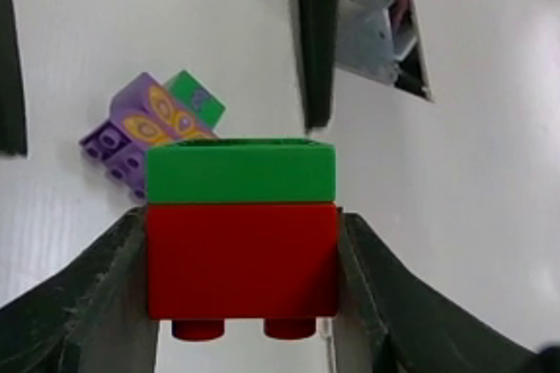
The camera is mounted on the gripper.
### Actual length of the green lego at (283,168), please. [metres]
0.031 metres.

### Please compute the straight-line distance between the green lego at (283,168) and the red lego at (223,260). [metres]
Best guess: 0.018 metres.

